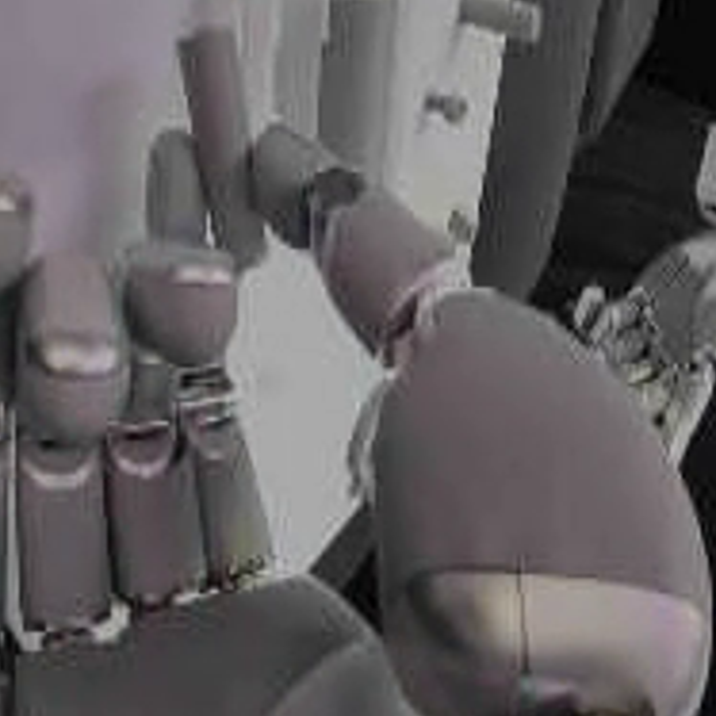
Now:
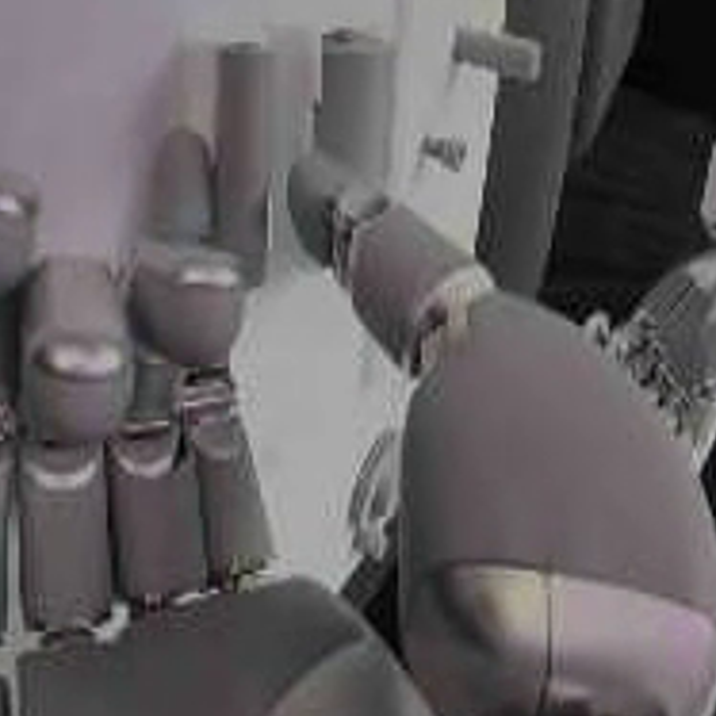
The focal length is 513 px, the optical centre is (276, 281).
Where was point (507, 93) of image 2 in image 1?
[510, 56]
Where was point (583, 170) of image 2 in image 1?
[592, 157]
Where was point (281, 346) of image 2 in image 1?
[283, 278]
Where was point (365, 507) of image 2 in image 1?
[358, 452]
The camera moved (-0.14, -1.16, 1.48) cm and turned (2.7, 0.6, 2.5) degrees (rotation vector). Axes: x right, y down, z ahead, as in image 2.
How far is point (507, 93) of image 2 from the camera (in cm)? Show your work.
Same point in image 1: (510, 56)
Lens distortion: too large to triangulate
Depth by eye ≈ 36.6 cm
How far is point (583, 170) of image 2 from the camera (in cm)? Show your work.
Same point in image 1: (592, 157)
Lens distortion: too large to triangulate
Depth by eye ≈ 167.2 cm
